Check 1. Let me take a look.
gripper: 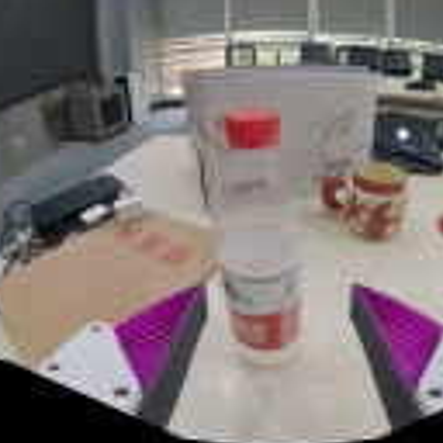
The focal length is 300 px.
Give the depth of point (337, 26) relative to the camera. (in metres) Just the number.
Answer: 3.9
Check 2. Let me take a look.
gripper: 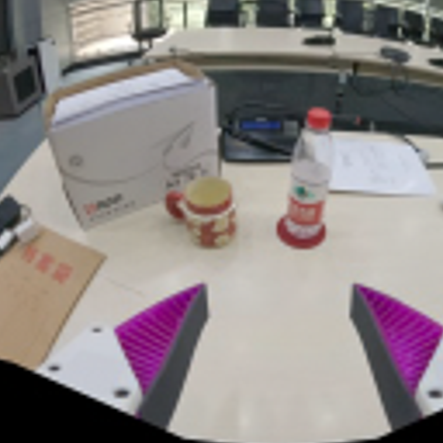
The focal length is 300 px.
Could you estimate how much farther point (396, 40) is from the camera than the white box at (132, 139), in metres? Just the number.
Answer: 3.4
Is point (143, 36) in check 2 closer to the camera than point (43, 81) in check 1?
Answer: No
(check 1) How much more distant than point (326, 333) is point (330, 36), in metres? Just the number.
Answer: 3.7
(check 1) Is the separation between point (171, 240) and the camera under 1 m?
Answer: Yes
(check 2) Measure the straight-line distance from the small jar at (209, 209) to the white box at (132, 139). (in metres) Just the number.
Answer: 0.2
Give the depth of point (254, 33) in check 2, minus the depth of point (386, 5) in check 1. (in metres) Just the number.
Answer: -1.5
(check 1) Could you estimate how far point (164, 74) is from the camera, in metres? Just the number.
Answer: 4.8
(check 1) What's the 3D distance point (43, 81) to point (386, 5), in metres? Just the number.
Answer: 5.3
